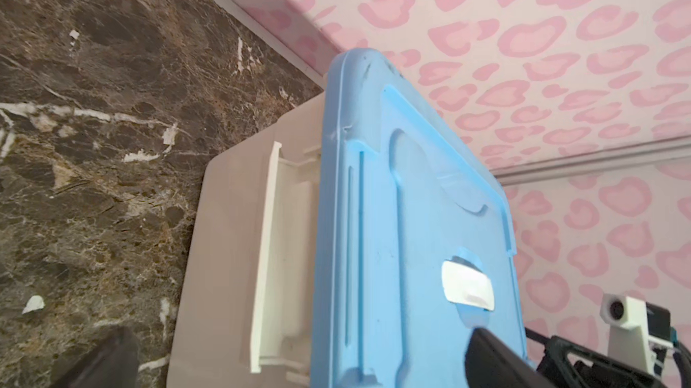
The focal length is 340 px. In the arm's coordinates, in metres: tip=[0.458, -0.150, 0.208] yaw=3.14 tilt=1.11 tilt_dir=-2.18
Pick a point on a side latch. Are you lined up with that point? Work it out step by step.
Side latch: at (263, 260)
Where the gripper would land if lowered straight down: (56, 319)
Offset right in the picture ≈ 0.030 m
Offset up in the picture ≈ 0.026 m
Picture right, in the arm's axes = (cos(yaw), sin(yaw)) = (cos(3.14), sin(3.14)) = (-1.000, 0.002)
Picture up, in the arm's axes = (-sin(yaw), cos(yaw)) = (-0.002, -1.000)
Move = offset right × picture right + offset up × picture up = 0.030 × (-1.000, 0.002) + 0.026 × (-0.002, -1.000) = (-0.030, -0.026) m
Target = tip + move = (0.458, -0.150) + (-0.030, -0.026) = (0.428, -0.176) m
Distance to move = √((-0.030)² + (-0.026)²) = 0.040 m
Lined up (within 0.02 m)? 0.040 ≥ 0.02, so no
